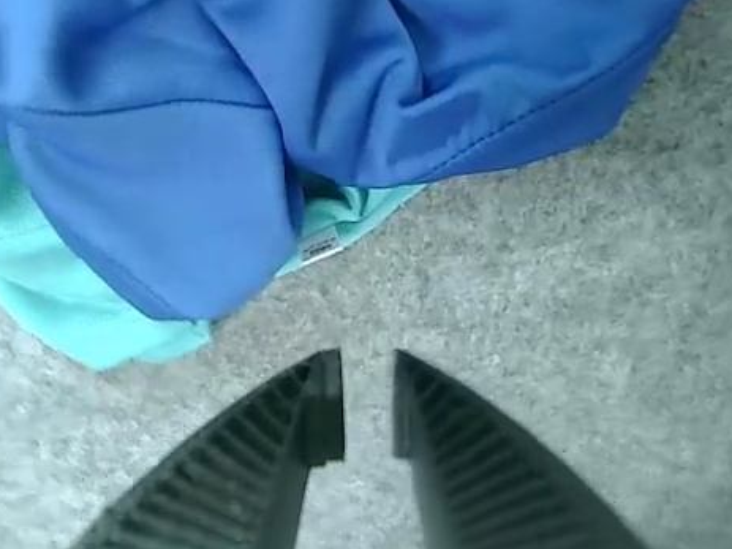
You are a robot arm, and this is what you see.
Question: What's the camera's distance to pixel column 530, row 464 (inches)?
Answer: About 4.0 in.

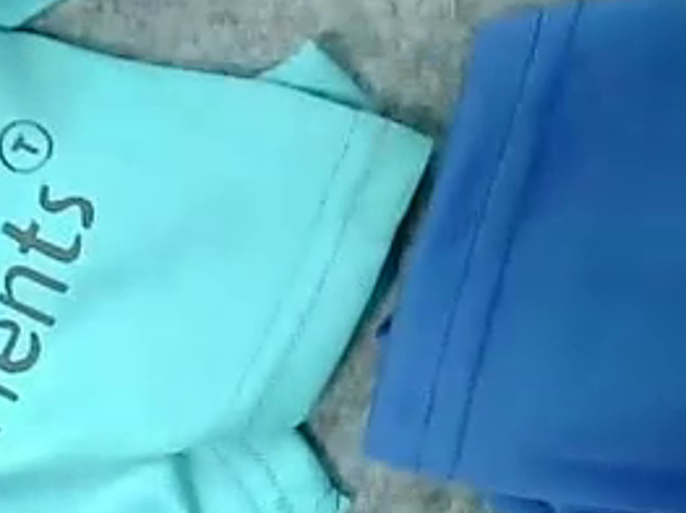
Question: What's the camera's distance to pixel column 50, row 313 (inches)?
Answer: About 9.7 in.

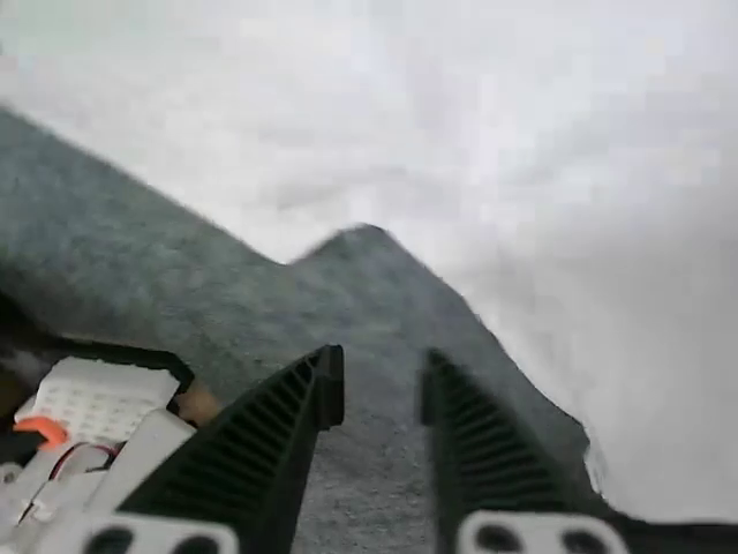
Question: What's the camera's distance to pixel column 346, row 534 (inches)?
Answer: About 11.4 in.

